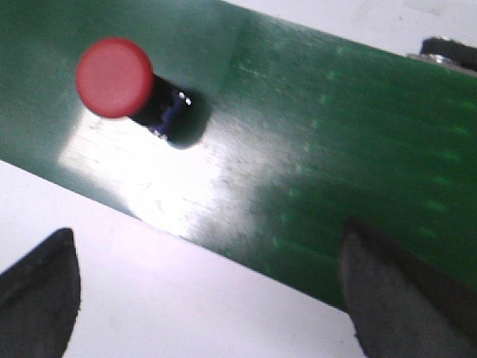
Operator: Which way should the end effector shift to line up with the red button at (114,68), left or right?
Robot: left
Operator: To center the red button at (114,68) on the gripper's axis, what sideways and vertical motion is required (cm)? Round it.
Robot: left 4 and up 4
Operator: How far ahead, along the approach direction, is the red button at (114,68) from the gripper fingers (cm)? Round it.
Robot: 8
